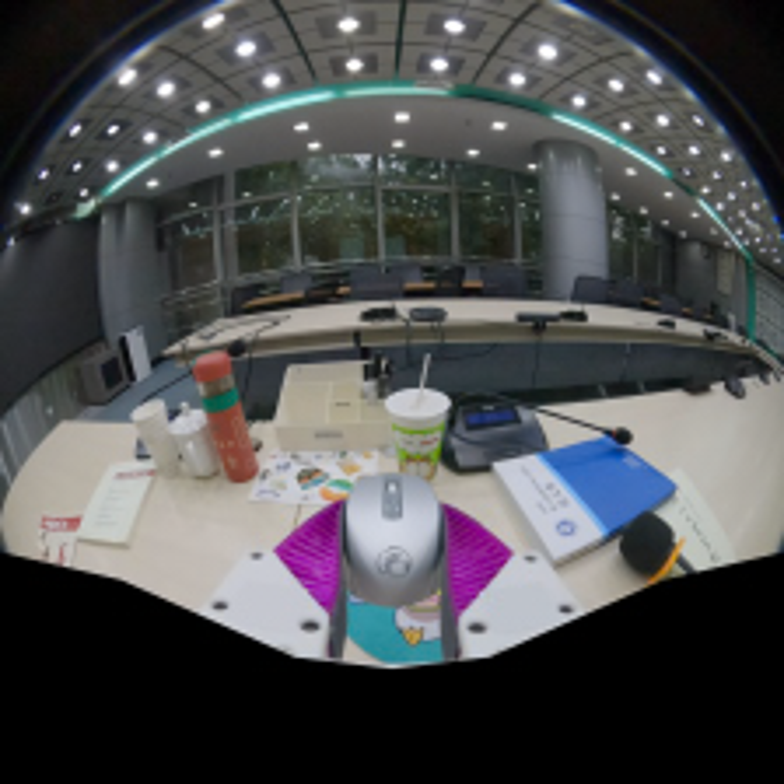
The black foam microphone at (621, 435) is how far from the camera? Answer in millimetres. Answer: It's roughly 440mm from the lens.
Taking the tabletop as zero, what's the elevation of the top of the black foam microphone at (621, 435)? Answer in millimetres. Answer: Its top is 63mm up.
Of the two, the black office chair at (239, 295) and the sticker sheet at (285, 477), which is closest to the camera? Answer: It looks like the sticker sheet is nearer.
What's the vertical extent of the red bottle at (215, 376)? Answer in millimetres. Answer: It stands 218mm high.
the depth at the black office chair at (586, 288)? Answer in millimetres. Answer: Roughly 2830mm from the viewpoint.
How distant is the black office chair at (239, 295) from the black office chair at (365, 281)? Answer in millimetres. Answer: Roughly 2188mm.
